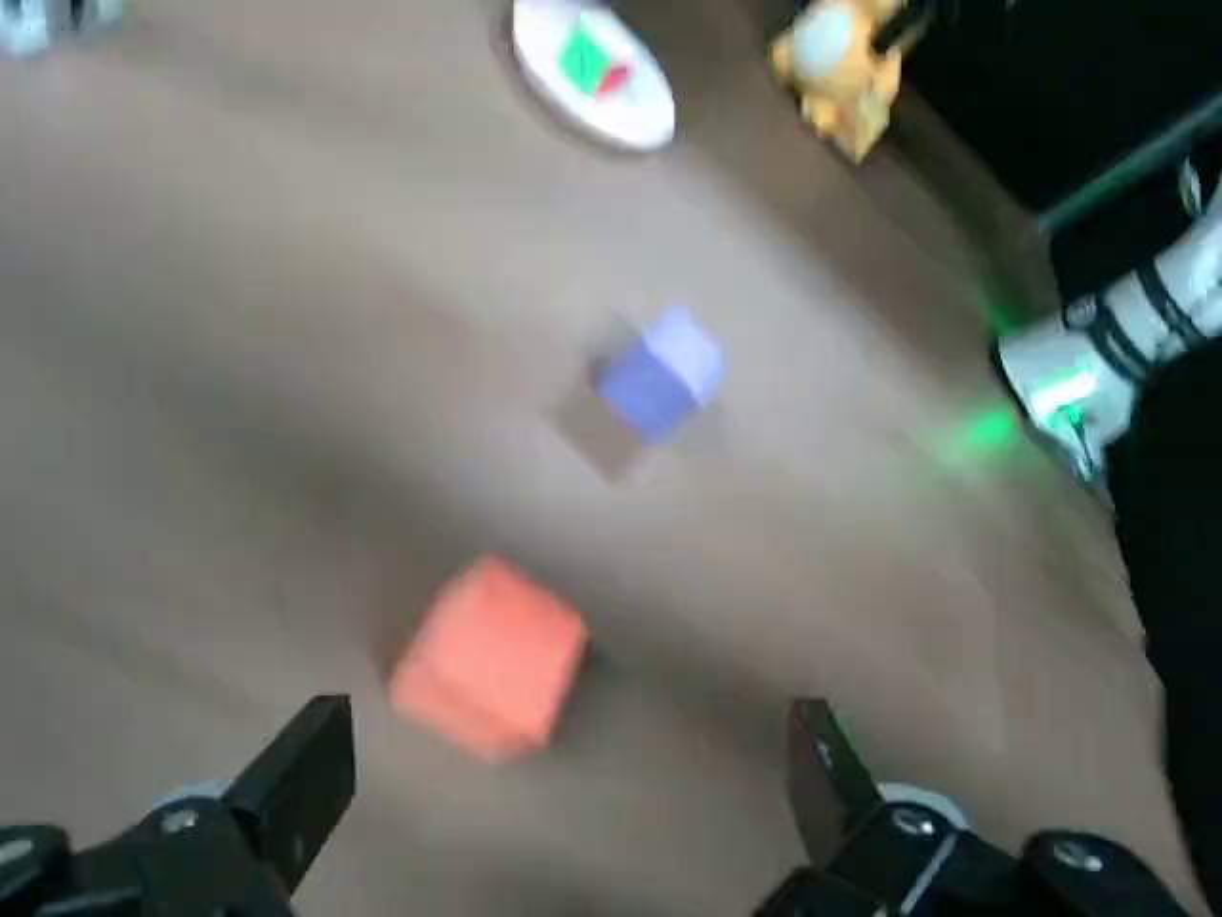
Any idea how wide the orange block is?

7.7 centimeters.

